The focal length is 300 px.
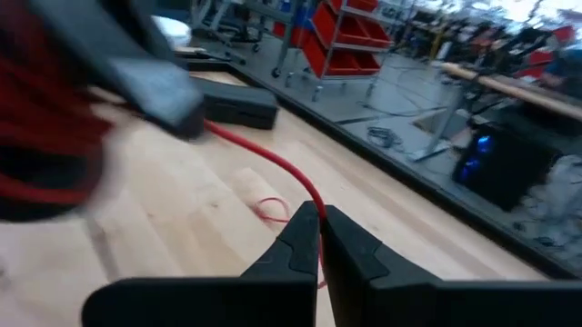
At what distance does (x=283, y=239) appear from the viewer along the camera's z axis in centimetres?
7.5

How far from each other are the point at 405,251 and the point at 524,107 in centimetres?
236.7

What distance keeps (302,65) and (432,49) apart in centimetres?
226.3

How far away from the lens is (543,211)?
2065 millimetres

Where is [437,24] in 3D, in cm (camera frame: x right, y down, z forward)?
(211.8, -205.9, 425.3)

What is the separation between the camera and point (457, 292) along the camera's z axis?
35 millimetres

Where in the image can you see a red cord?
(298, 173)

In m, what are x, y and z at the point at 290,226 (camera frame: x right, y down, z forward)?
(-0.001, 0.017, 0.084)

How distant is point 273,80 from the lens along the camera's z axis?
3284 millimetres

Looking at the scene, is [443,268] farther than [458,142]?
No

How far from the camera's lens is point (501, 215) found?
196.6 centimetres

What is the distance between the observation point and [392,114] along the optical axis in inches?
133.14

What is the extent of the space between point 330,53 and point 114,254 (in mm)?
3025

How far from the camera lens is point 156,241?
0.236 metres

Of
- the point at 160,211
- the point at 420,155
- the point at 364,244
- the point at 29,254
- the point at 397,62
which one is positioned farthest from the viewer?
the point at 397,62

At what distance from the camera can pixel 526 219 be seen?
1.976 m

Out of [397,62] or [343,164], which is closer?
[343,164]

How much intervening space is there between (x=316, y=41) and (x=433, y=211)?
117.94 inches
